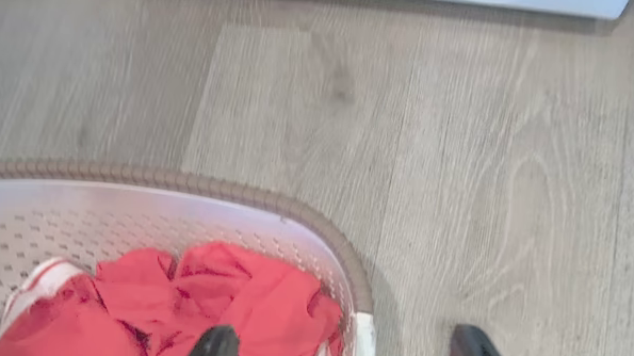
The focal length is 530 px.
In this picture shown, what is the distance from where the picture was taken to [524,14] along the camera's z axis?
1.577ft

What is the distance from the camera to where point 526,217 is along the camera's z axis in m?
0.414

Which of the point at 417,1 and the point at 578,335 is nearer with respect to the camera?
the point at 578,335

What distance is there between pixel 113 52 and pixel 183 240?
0.249 m

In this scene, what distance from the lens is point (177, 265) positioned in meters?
0.370

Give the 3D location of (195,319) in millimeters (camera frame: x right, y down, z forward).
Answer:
(-80, 92, 335)

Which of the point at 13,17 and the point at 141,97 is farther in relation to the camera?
the point at 13,17

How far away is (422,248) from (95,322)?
0.248 m

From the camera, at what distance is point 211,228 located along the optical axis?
33.1 centimetres

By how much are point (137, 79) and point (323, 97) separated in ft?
0.571

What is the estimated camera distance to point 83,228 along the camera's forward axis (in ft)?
1.179

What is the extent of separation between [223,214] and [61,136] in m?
0.265

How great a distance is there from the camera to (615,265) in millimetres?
392

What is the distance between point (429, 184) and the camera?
1.423ft

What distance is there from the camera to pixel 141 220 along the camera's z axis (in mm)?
342

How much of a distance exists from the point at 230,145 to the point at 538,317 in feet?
0.949

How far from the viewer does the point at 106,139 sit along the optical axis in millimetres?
486

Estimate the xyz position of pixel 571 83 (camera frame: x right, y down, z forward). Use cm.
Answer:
(21.6, -8.0, 45.3)

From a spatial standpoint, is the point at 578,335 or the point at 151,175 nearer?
the point at 151,175

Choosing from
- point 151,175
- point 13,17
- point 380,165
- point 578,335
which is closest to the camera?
point 151,175

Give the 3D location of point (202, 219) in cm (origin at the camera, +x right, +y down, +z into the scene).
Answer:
(-6.9, 2.5, 31.8)

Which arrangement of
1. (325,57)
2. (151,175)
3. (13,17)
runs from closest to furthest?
(151,175) → (325,57) → (13,17)

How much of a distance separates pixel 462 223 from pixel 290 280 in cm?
16.9
